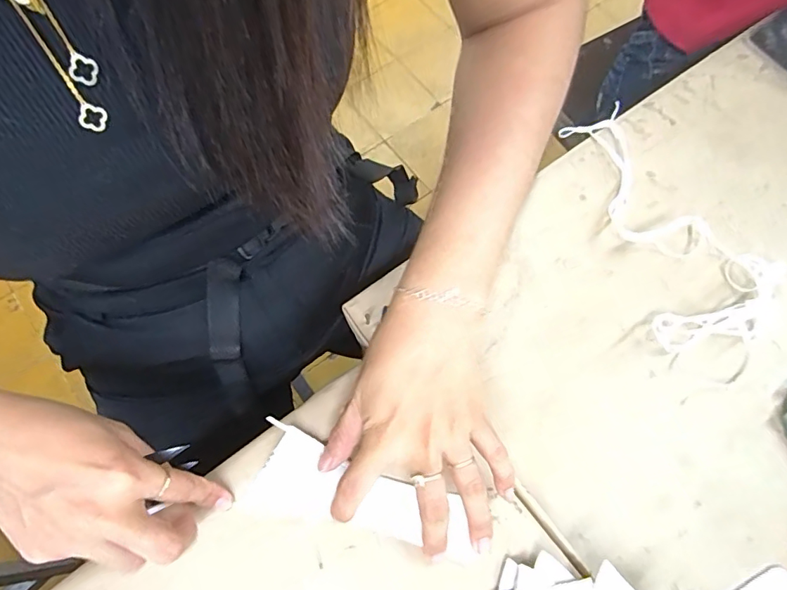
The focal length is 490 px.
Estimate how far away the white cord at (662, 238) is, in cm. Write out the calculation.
Edges: (615, 119), (716, 336)
Physical size ~ 20.4 cm
Apparent size = sqrt((716 - 615)**2 + (336 - 119)**2) = 239 px
Depth = focal length * physical size / apparent size = 490 * 20.4 / 239 = 41.8 cm
